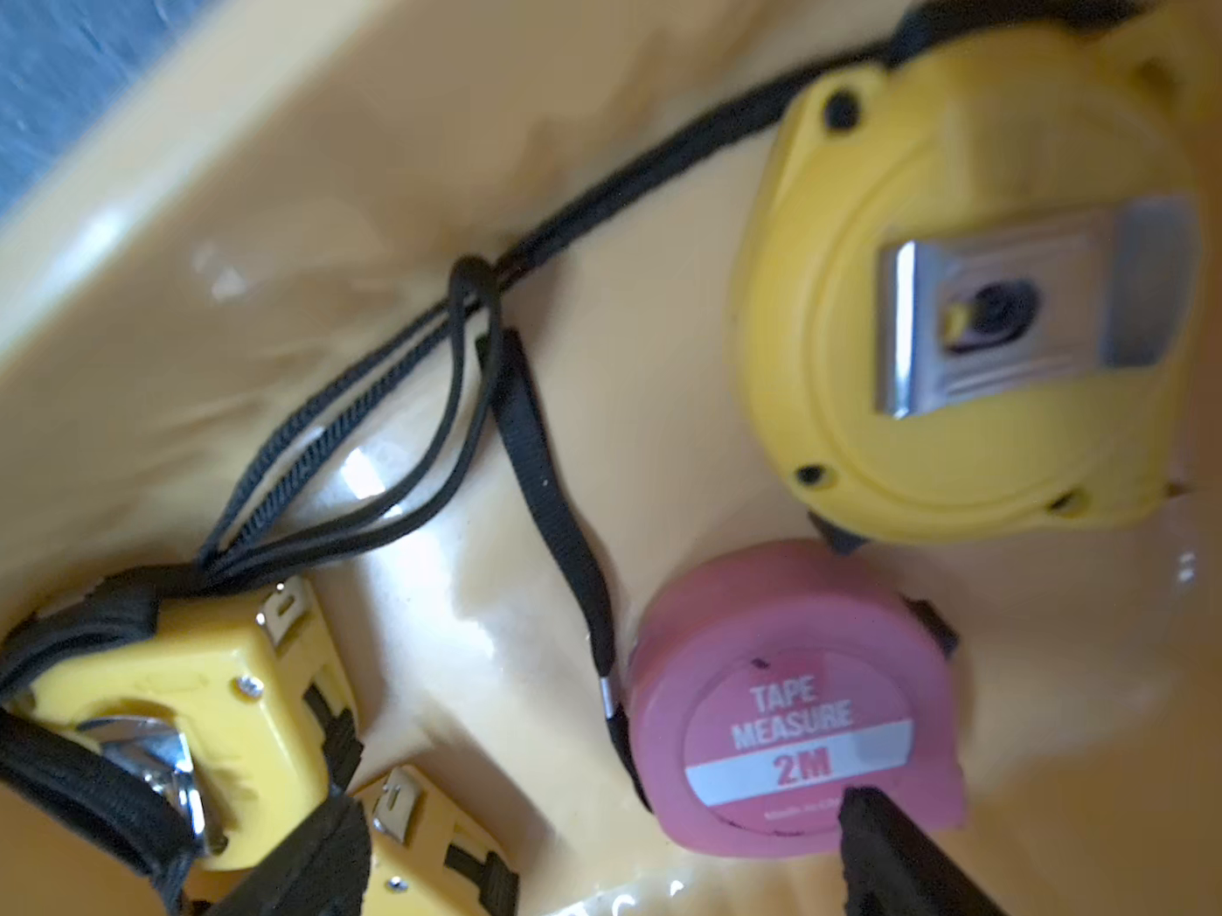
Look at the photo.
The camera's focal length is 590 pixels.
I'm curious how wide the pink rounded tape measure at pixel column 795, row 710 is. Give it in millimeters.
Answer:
57
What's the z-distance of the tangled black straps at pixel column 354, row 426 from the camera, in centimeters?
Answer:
10.4
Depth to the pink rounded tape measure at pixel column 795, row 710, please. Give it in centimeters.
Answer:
10.3
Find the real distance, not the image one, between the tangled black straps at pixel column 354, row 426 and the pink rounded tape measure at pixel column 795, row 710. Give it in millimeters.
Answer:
91
